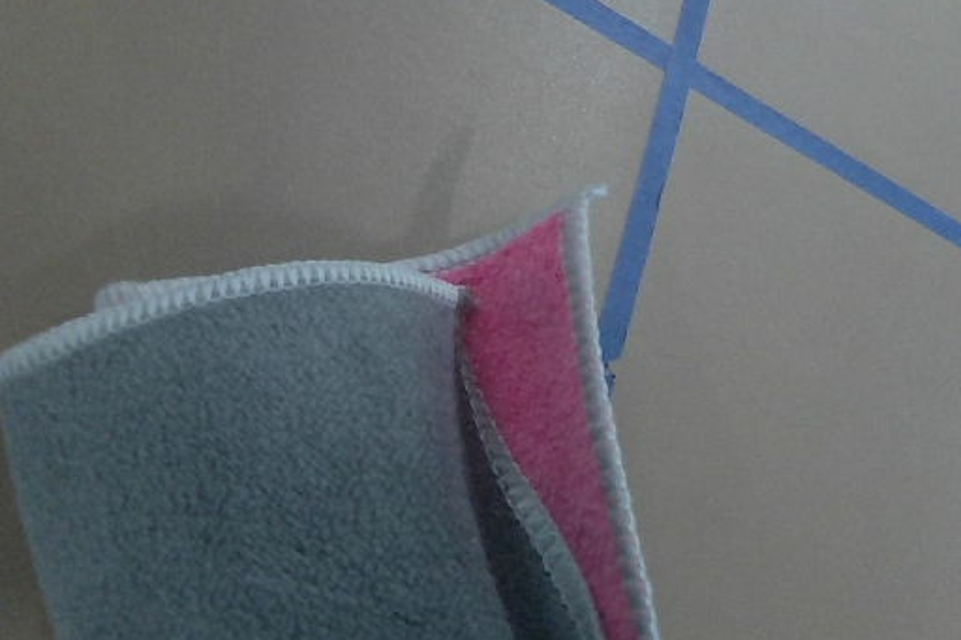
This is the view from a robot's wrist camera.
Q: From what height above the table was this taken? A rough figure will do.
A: Approx. 212 millimetres.
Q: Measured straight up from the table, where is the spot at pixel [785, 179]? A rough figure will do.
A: Approx. 0 millimetres.
